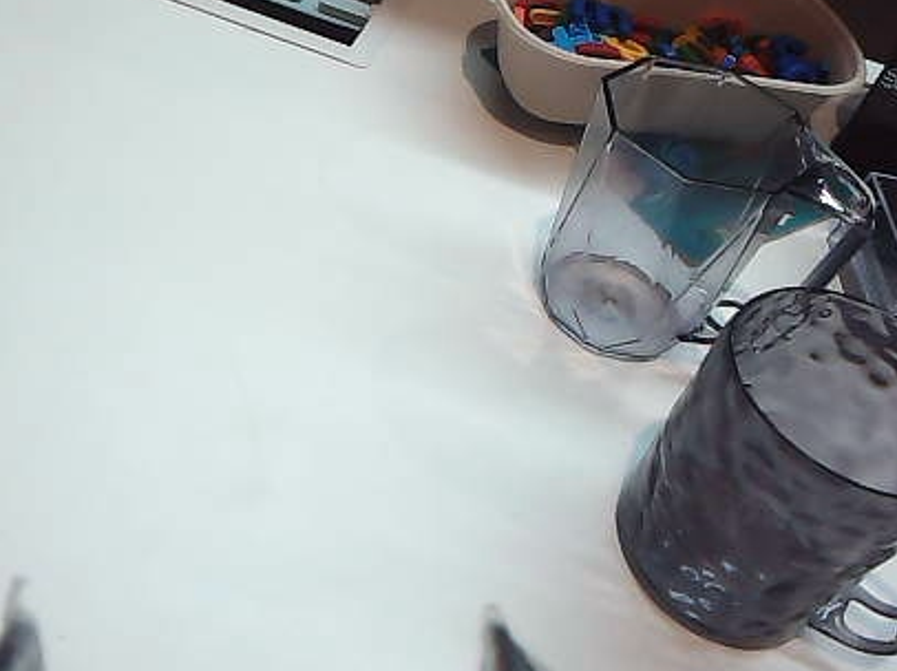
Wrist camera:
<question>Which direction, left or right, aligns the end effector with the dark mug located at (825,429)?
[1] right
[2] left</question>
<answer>[1]</answer>
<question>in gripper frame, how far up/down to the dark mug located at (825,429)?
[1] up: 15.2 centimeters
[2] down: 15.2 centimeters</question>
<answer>[2]</answer>
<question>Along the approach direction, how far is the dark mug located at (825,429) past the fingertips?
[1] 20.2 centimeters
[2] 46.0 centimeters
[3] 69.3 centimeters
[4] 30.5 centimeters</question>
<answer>[1]</answer>
